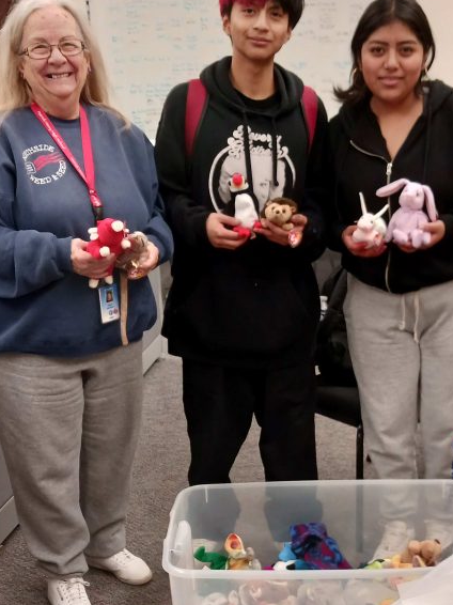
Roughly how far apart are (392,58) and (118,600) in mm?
1495

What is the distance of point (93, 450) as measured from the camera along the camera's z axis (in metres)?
2.23

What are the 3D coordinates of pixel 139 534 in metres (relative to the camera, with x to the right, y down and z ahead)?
(-0.26, 0.70, 2.65)

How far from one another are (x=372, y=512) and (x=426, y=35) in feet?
3.62

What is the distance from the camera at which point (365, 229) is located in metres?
1.93

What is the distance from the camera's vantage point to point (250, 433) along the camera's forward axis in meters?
3.43

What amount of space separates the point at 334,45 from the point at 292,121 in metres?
3.77

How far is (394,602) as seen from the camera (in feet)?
5.51

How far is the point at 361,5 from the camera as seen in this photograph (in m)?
5.63

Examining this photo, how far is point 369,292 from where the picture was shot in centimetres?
210

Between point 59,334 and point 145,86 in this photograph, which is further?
point 145,86

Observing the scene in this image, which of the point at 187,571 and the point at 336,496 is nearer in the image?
the point at 187,571

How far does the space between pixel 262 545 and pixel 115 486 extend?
41 centimetres

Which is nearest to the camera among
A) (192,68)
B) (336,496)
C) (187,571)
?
(187,571)

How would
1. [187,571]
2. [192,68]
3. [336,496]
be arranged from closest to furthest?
[187,571] < [336,496] < [192,68]

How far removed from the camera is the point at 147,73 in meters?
5.84

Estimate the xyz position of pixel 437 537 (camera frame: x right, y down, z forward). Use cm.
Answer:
(51, 56, 207)

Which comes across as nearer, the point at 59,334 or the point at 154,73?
the point at 59,334

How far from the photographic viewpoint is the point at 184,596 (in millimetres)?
1824

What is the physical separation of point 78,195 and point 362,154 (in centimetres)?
64

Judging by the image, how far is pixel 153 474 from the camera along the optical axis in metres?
3.08

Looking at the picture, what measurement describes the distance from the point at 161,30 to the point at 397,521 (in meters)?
4.37

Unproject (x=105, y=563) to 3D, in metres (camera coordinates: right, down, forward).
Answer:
(-0.33, 0.72, 2.41)
